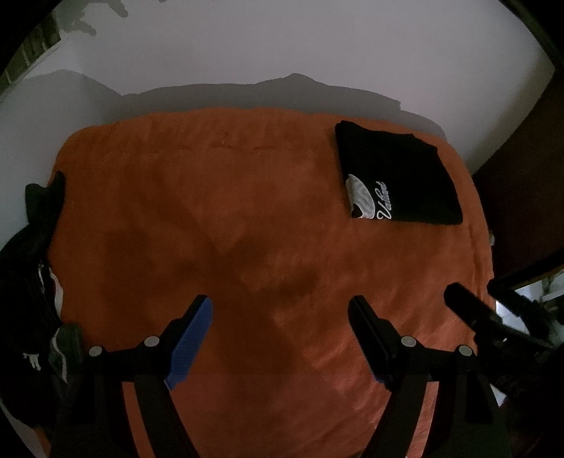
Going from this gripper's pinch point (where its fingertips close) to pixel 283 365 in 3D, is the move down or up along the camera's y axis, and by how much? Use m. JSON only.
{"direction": "down", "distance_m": 0.190}

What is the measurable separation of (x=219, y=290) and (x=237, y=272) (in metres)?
0.046

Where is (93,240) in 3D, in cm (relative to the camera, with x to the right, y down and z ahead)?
(-43.8, 0.7, 36.8)

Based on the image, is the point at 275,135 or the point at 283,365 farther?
the point at 275,135

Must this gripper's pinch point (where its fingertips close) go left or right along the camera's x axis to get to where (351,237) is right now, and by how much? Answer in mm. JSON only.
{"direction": "right", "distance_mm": 142}

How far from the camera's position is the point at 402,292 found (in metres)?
0.390

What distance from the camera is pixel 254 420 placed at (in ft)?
0.964

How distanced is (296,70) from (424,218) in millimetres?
578

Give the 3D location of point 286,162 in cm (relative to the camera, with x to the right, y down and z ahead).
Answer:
(1.3, -17.0, 46.8)

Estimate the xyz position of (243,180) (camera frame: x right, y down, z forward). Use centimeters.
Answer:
(-7.8, -12.0, 44.2)

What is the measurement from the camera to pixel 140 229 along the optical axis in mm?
390

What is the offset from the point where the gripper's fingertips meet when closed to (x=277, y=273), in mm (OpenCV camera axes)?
(-5, 30, 258)

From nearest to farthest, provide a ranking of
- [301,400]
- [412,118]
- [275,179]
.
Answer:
[301,400] → [275,179] → [412,118]

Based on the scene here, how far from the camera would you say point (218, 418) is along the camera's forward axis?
0.946 ft

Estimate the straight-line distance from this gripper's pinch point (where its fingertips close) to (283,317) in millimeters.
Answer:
256

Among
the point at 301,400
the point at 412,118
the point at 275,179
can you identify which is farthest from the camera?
the point at 412,118

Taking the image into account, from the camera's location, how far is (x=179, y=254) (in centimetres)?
38.2

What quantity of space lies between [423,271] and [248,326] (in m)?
0.386

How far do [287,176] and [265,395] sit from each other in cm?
43.9

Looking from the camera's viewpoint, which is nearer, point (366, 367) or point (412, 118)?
point (366, 367)

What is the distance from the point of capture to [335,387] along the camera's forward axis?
323 mm

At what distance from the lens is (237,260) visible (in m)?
0.390

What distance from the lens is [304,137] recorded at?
50.3cm

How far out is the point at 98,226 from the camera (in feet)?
1.248

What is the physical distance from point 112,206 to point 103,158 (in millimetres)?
194

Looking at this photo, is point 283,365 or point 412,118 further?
point 412,118

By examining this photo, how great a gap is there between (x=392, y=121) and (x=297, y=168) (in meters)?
0.558
